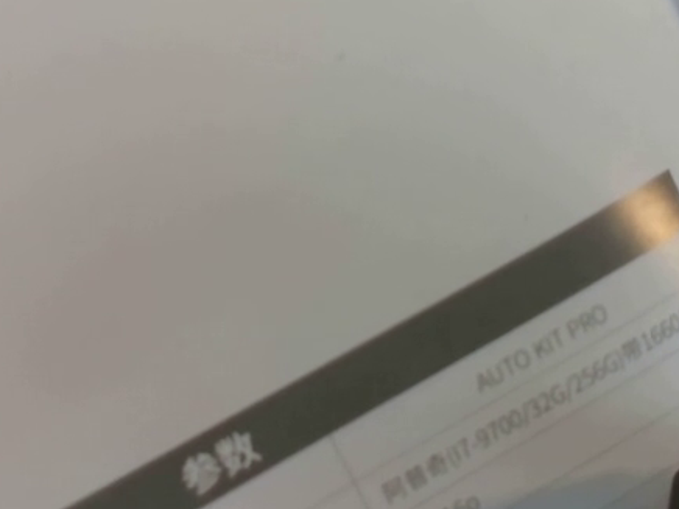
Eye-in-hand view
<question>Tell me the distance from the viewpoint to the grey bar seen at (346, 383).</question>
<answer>approximately 10.9 centimetres</answer>
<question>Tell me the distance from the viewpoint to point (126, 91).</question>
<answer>approximately 10.7 centimetres</answer>
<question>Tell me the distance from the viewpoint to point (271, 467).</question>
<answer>approximately 10.7 centimetres</answer>
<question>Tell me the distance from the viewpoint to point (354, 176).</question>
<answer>approximately 11.1 centimetres</answer>
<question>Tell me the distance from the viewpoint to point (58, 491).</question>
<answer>approximately 10.3 centimetres</answer>
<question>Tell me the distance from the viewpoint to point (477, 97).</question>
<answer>approximately 11.5 centimetres</answer>
